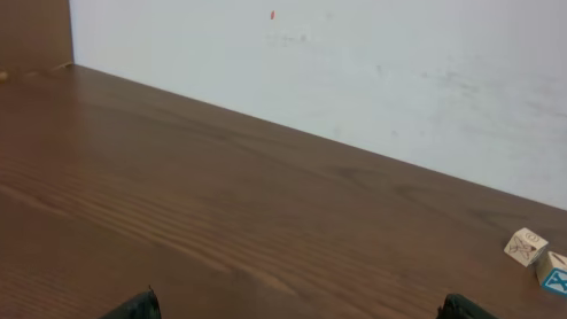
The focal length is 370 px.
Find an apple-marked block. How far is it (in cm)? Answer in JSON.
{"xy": [526, 244], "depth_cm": 42.9}
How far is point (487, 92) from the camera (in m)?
0.539
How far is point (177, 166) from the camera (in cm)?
45.6
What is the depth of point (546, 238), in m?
0.500
